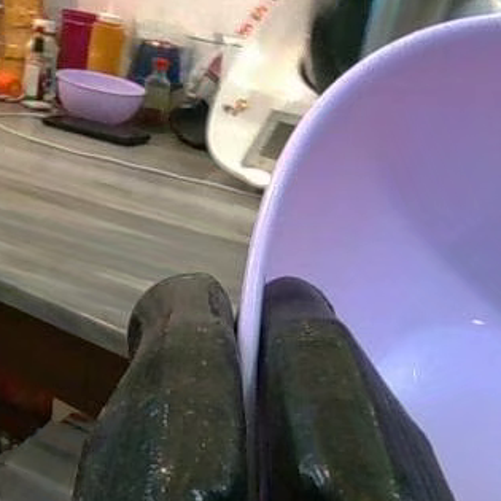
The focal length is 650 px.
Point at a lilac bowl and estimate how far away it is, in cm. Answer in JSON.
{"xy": [107, 99], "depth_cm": 95.7}
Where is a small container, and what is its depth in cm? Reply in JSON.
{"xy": [107, 43], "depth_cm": 105.8}
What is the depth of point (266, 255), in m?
0.090
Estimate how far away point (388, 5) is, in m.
0.697
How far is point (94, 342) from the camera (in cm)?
39.0
